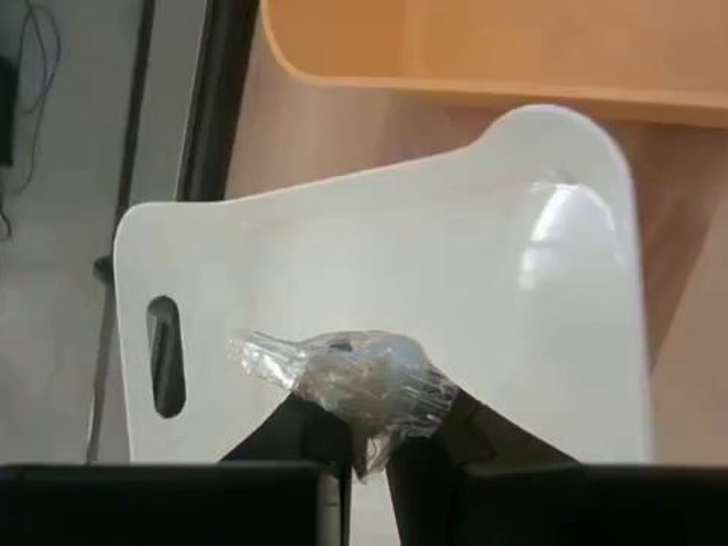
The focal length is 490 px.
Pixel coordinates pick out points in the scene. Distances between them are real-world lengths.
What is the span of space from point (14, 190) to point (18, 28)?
0.721 m

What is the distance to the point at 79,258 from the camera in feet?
6.309

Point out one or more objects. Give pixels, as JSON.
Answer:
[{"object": "clear-wrapped toothbrush", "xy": [346, 378]}]

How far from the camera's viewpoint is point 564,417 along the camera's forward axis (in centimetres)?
18.9

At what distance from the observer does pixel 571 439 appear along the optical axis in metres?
0.187

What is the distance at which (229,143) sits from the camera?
0.275 meters

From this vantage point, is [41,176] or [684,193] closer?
[684,193]

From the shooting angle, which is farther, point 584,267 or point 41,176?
point 41,176

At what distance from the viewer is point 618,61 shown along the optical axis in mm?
174

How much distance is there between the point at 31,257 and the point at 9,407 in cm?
83.5

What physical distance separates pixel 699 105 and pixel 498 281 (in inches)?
4.17

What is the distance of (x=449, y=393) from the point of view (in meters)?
0.080

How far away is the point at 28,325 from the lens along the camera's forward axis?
7.174 ft

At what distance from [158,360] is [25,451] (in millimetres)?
2746

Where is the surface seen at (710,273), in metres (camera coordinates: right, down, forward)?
(0.113, 0.000, 0.168)

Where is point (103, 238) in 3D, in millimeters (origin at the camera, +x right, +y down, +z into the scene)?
(-1008, -132, 1823)

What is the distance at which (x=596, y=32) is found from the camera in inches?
6.96

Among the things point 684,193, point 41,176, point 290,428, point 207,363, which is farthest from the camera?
point 41,176
